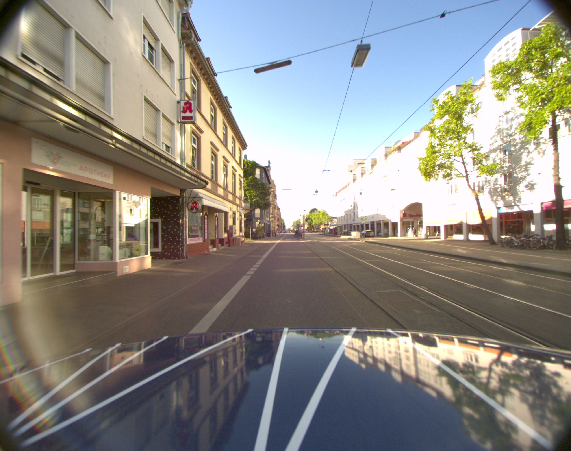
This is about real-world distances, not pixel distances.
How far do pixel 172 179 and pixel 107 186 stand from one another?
1.74 metres

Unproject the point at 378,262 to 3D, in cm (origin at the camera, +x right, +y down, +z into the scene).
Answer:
(461, 177, 1011)

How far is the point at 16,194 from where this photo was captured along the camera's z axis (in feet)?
13.0

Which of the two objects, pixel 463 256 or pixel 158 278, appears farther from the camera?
pixel 463 256

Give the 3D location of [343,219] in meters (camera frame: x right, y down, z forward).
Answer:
(20.76, -3.10, 73.46)

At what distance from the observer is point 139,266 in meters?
7.23

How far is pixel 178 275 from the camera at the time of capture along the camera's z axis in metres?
7.35

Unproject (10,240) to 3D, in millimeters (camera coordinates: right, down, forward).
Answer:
(-5361, 241, 3889)

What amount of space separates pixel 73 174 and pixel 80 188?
1.14 feet

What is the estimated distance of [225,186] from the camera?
17.9 m

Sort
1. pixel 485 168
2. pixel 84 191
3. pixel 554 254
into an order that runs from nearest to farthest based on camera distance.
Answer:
pixel 84 191, pixel 554 254, pixel 485 168

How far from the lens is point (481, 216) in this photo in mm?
17766

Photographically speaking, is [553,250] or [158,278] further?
[553,250]

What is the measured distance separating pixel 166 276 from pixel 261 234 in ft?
102

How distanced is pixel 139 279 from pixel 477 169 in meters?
25.6

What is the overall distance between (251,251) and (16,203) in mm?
12598

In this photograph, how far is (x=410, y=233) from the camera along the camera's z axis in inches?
1505

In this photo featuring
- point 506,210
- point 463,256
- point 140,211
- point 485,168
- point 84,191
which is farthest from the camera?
point 506,210

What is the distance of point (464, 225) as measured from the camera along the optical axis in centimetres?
2307

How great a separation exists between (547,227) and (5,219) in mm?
32203

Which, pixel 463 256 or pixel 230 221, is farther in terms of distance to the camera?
pixel 230 221

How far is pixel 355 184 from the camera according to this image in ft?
195

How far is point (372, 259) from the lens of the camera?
11.2 m
